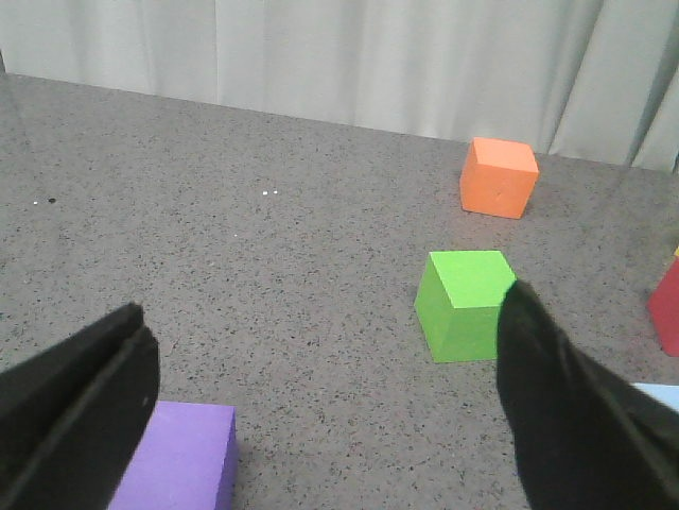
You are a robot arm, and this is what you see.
<question>Which is nearer to us in this shot, the point at (233, 135) or the point at (127, 426)?</question>
<answer>The point at (127, 426), it seems.</answer>
<question>What is the depth value of the point at (401, 394)? In inches, please.</question>
<answer>Roughly 14.9 inches.</answer>
<question>Tell me whether the point at (49, 156) is closer to the camera than the point at (83, 285). (Y/N)</question>
<answer>N.</answer>
<question>How far apart are the point at (433, 290) and the point at (401, 394) in real space, point to point? In inches, please.</question>
<answer>Approximately 3.2 inches.</answer>
<question>Find which of the point at (433, 290) and the point at (188, 163) lies farther from the camera.</question>
<answer>the point at (188, 163)</answer>
<question>Could you work out the distance between the point at (233, 135) and the point at (49, 156)? In inches, please.</question>
<answer>About 7.9 inches apart.</answer>
<question>how far apart the point at (83, 285) and the point at (127, 426)
In inches, please.</question>
<answer>About 15.0 inches apart.</answer>
